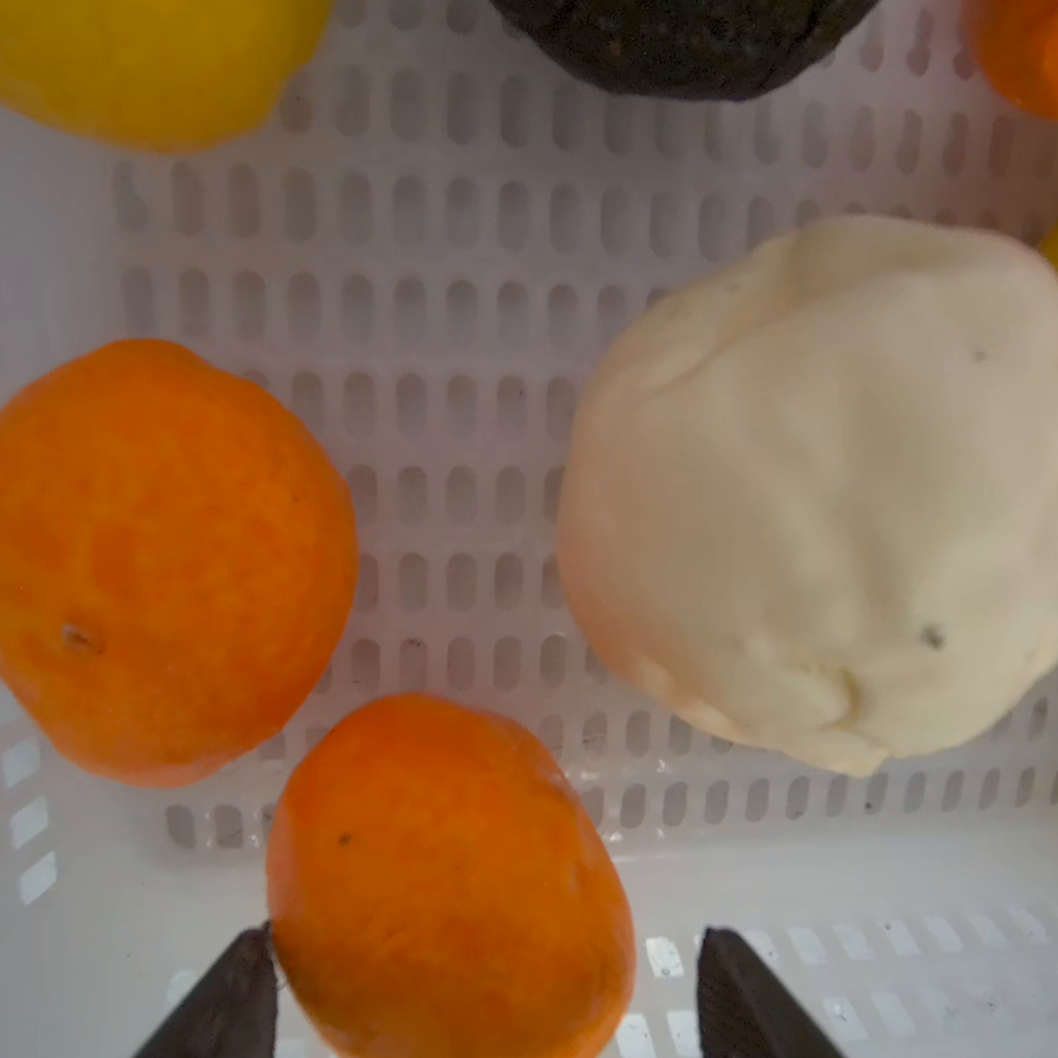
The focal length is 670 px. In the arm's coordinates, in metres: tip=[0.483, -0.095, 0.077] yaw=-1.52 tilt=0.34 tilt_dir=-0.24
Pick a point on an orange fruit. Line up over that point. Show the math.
Orange fruit: pixel (143, 533)
Going straight down, the gripper lands at: (490, 979)
Gap right in the image ≈ -0.042 m
Gap up in the image ≈ 0.059 m
Image right, in the arm's axes = (cos(yaw), sin(yaw)) = (cos(-1.52), sin(-1.52)) = (0.051, -0.999)
Image up, in the arm's axes = (-sin(yaw), cos(yaw)) = (0.999, 0.051)
Move = gap right × image right + gap up × image up = -0.042 × (0.051, -0.999) + 0.059 × (0.999, 0.051) = (0.057, 0.045) m
Target = tip + move = (0.483, -0.095) + (0.057, 0.045) = (0.540, -0.050) m
Distance to move = √(0.057² + 0.045²) = 0.073 m
Lined up before the move (within 0.02 m)? 0.073 ≥ 0.02, so no
